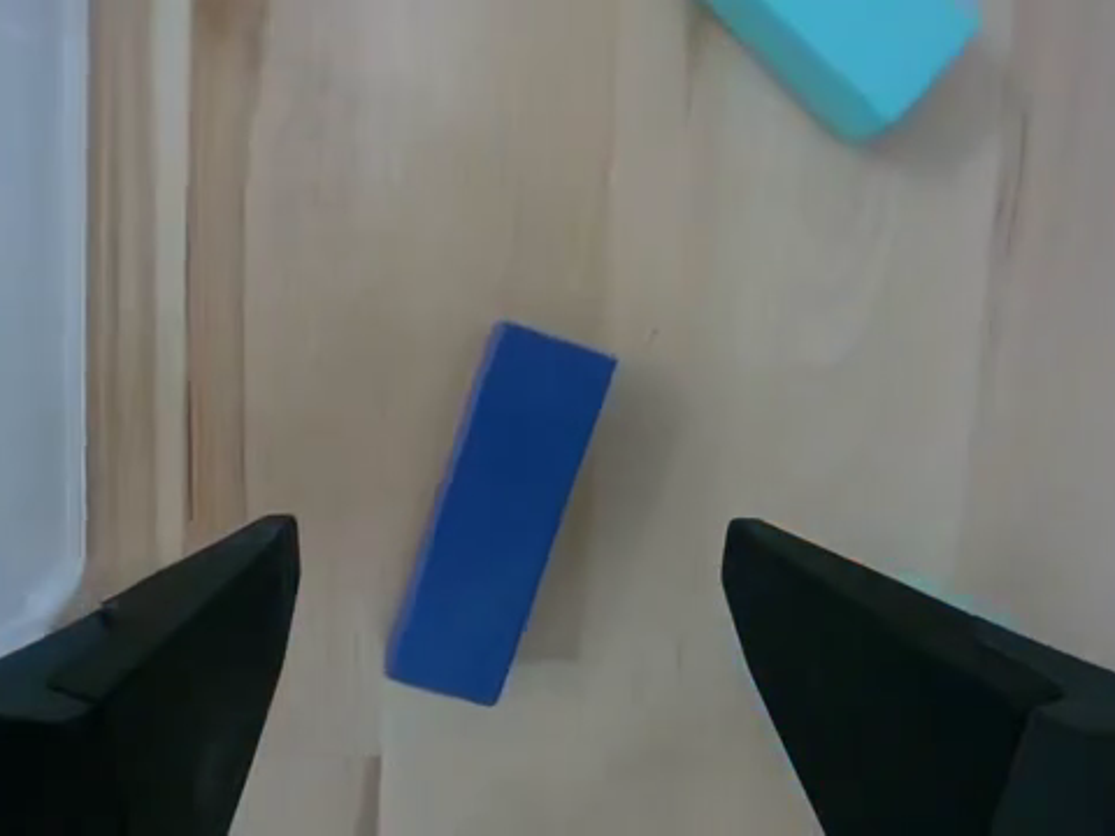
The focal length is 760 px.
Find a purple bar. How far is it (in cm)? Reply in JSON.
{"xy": [502, 512], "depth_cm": 15.4}
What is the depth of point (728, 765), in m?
0.179
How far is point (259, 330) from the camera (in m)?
0.160
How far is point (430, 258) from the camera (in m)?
0.162
